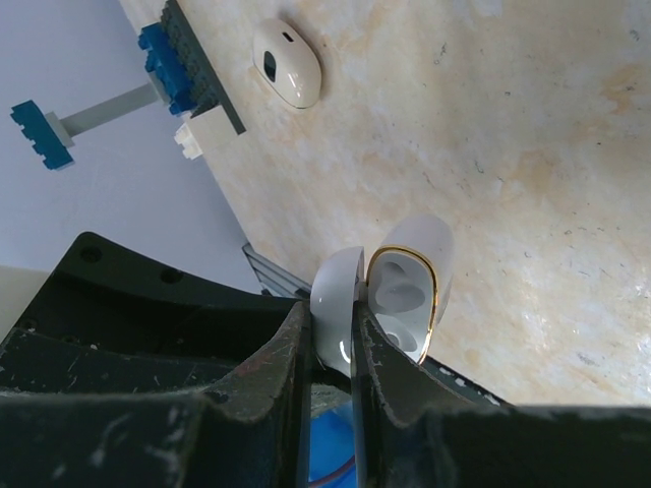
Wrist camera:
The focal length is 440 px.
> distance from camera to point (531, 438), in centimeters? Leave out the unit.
3.2
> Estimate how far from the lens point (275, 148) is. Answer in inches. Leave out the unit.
15.6
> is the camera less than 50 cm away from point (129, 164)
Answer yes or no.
no
